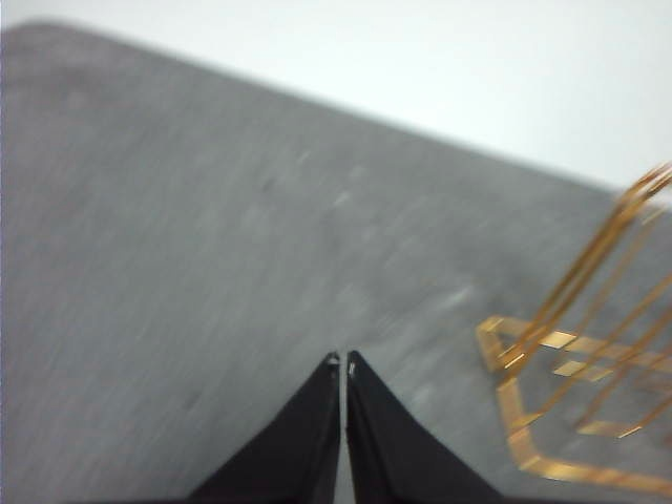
> Depth reading at pixel x=335, y=253? (Unit: centimeters) Tell me briefly.
Measured from the camera, pixel x=335, y=253 is 41.9 centimetres away.
> If you measured from the camera, would pixel x=84, y=305 or pixel x=381, y=441 be closer? Tell me briefly.
Between pixel x=381, y=441 and pixel x=84, y=305, the nearer to the camera turns out to be pixel x=381, y=441.
> Is pixel x=572, y=87 nearer to the point the photo was taken from than pixel x=37, y=329? Return a boolean.
False
